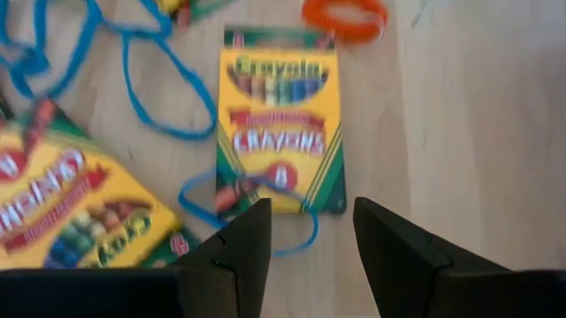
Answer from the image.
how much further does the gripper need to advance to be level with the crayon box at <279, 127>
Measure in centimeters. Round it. 6 cm
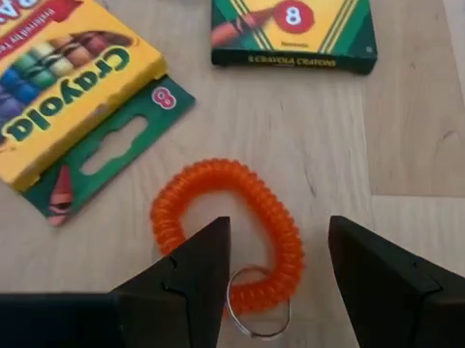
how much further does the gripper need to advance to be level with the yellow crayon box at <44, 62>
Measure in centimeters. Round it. 3 cm
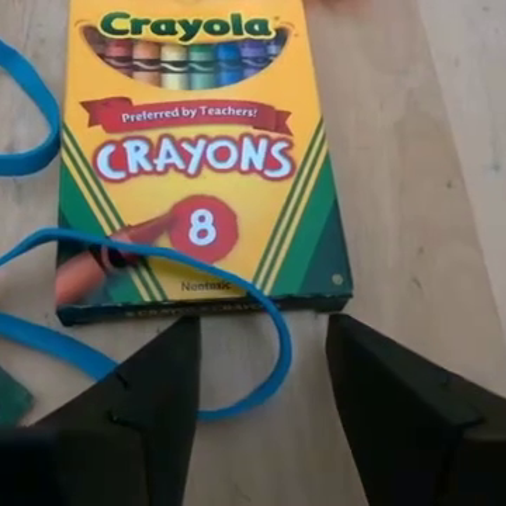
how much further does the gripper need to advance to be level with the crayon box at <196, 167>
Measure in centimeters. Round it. 2 cm
